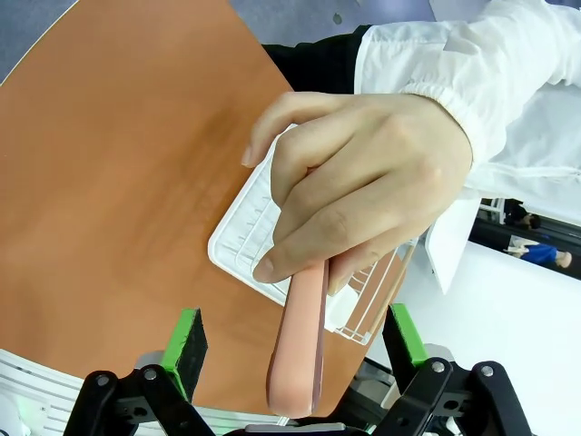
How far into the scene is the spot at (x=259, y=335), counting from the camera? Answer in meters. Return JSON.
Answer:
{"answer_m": 0.644}
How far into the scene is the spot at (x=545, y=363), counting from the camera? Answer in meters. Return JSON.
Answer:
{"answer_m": 1.076}
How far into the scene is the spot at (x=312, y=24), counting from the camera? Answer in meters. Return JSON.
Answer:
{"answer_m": 1.457}
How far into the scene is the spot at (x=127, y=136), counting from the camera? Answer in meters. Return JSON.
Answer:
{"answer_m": 0.380}
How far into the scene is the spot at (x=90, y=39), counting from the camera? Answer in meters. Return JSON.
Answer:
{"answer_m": 0.306}
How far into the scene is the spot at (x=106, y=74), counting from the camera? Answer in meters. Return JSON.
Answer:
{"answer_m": 0.337}
